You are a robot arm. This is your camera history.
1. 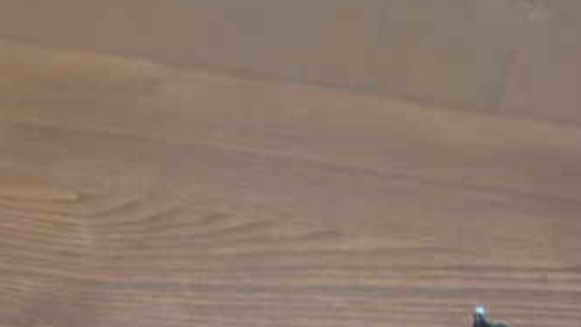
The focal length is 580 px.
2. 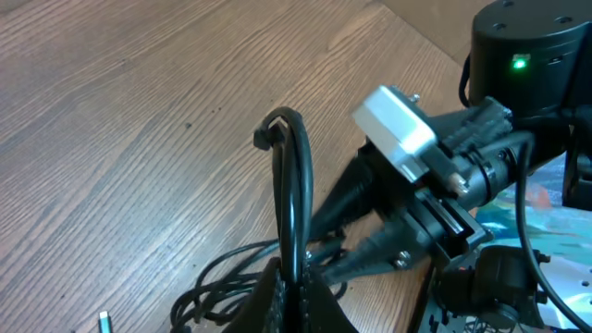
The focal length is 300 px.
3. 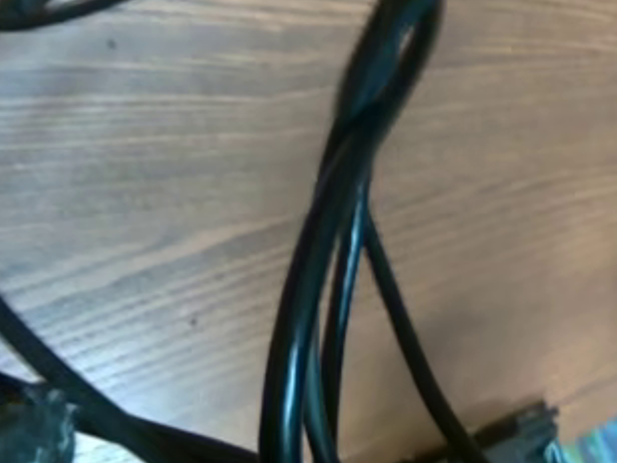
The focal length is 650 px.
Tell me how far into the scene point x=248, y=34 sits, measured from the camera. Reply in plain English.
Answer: Looks like 35.4 centimeters.
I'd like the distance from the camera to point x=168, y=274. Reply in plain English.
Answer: Maybe 36.9 centimeters.
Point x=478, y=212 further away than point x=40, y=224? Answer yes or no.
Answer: Yes
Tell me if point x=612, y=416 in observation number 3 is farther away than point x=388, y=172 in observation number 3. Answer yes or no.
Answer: Yes
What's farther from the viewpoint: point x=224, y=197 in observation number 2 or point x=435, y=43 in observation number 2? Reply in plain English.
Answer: Point x=435, y=43 in observation number 2 is the more distant one.
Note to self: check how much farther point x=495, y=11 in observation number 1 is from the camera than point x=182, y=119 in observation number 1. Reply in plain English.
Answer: That's about 11.0 centimeters.
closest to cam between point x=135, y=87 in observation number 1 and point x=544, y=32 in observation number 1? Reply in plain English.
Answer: Point x=135, y=87 in observation number 1.
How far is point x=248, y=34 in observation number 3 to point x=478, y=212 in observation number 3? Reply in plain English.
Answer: It comes to 21.5 centimeters.
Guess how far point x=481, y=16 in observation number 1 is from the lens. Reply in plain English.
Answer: About 61.9 centimeters.
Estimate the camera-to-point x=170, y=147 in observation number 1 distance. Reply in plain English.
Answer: 46.2 centimeters, roughly.
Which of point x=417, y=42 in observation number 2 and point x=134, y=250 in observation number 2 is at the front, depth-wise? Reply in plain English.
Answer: point x=134, y=250 in observation number 2
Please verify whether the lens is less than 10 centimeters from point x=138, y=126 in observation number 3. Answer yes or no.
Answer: No
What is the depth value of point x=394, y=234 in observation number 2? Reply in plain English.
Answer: About 18.3 centimeters from the camera.
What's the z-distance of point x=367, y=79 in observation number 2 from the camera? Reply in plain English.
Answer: It's about 62.2 centimeters away.
